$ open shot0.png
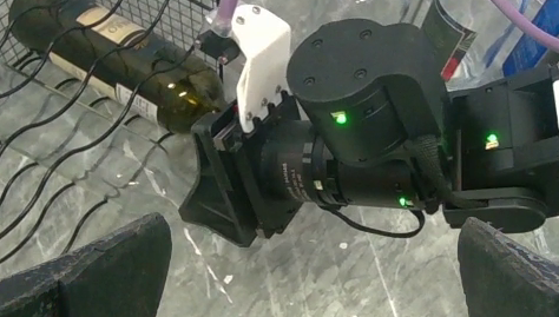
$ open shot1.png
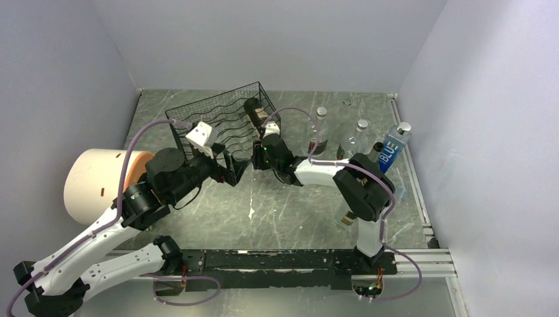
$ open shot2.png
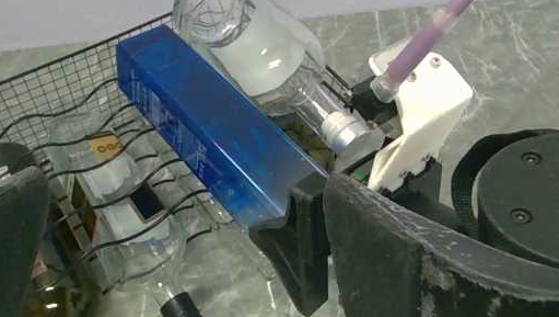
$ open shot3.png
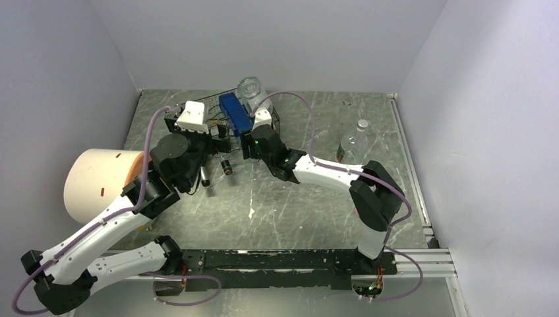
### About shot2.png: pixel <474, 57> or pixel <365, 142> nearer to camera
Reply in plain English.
Between pixel <474, 57> and pixel <365, 142>, the one more in the foreground is pixel <365, 142>.

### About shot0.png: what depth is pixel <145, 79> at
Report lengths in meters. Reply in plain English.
The distance between the lens and pixel <145, 79> is 0.476 m.

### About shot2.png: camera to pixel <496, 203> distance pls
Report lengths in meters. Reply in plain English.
The range from the camera to pixel <496, 203> is 0.179 m.

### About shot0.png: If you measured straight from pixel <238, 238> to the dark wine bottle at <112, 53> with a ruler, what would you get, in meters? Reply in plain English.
distance from pixel <238, 238> to the dark wine bottle at <112, 53> is roughly 0.221 m

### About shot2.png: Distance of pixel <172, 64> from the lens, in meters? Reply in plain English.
The range from the camera to pixel <172, 64> is 0.421 m.

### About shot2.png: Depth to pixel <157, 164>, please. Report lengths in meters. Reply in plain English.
Pixel <157, 164> is at a depth of 0.553 m.

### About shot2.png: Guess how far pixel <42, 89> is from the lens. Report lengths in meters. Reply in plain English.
The camera sees pixel <42, 89> at a depth of 0.588 m.

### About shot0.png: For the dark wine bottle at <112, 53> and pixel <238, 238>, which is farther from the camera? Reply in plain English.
Of the dark wine bottle at <112, 53> and pixel <238, 238>, the one with the larger depth is the dark wine bottle at <112, 53>.

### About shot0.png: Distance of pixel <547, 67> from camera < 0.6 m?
yes

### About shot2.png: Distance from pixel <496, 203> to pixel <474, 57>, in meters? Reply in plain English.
Pixel <474, 57> and pixel <496, 203> are 0.610 m apart.

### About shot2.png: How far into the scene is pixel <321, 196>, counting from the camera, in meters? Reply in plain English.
Looking through the camera, pixel <321, 196> is about 0.256 m away.

